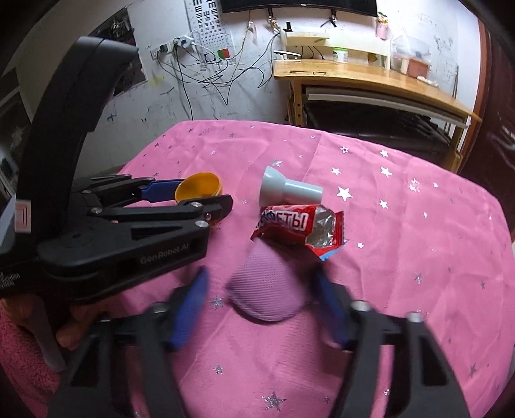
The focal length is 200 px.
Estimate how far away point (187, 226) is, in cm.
9.1
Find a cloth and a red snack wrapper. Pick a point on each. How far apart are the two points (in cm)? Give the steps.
Cloth: pixel (412, 253), depth ≈ 11.8 cm
Red snack wrapper: pixel (315, 227), depth ≈ 11.0 cm
Offset in the image plane ≈ 9.0 cm
Depth offset = 11.8 - 11.0 = 0.8 cm
Distance = √(offset in the image plane² + depth offset²) = √(9.0² + 0.8²) = 9.0 cm
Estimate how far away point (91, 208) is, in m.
0.073
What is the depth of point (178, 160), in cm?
23.6
